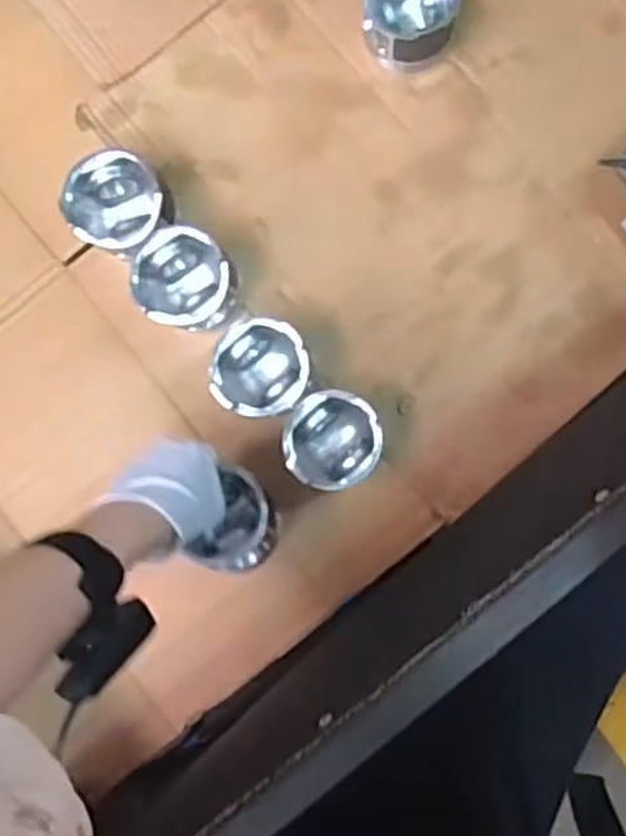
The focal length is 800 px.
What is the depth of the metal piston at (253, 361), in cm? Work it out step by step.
Opposite edges: (208, 368), (311, 368)
True span ≈ 9.2 cm
Span in pixels = 311 − 208 = 103 px
Distance from the camera = focal length × true span ÷ span in pixels = 800 × 9.2 ÷ 103 = 71.5 cm
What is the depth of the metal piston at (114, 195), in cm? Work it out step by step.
Opposite edges: (78, 161), (147, 240)
True span ≈ 9.4 cm
Span in pixels = √((147 − 78)² + (240 − 161)²) = 105 px
Distance from the camera = focal length × true span ÷ span in pixels = 800 × 9.4 ÷ 105 = 71.6 cm
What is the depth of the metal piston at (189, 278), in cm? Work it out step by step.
Opposite edges: (128, 279), (237, 279)
True span ≈ 9.7 cm
Span in pixels = 237 − 128 = 109 px
Distance from the camera = focal length × true span ÷ span in pixels = 800 × 9.7 ÷ 109 = 71.2 cm
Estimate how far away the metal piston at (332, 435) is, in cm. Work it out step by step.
Opposite edges: (280, 443), (384, 443)
True span ≈ 9.3 cm
Span in pixels = 384 − 280 = 104 px
Distance from the camera = focal length × true span ÷ span in pixels = 800 × 9.3 ÷ 104 = 71.5 cm
